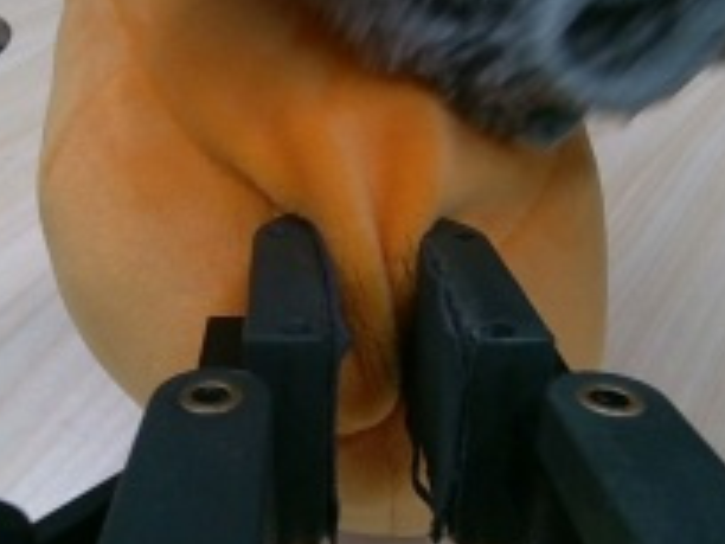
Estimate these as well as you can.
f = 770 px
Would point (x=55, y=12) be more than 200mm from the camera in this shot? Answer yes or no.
Yes.

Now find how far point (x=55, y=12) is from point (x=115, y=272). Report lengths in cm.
Best guess: 28.3cm.

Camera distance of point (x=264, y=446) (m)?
About 0.065m.

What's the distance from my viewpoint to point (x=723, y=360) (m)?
0.238m, roughly.

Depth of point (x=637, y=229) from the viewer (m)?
Roughly 0.270m.

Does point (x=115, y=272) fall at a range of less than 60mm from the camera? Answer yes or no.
No.

